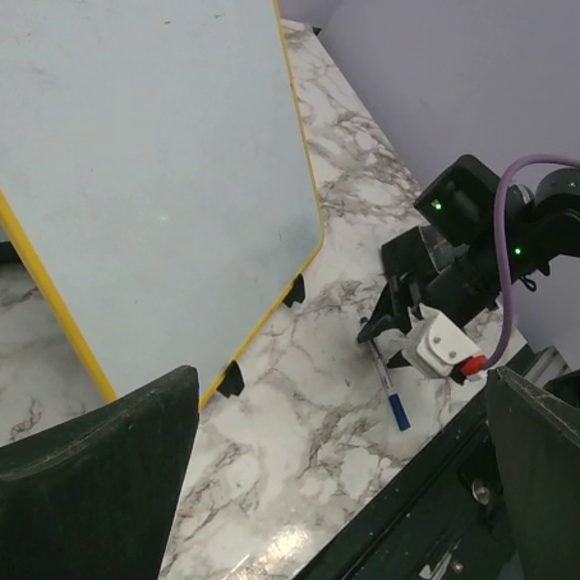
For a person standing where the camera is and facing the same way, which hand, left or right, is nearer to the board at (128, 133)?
Left.
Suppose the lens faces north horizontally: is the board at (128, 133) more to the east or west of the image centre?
West.
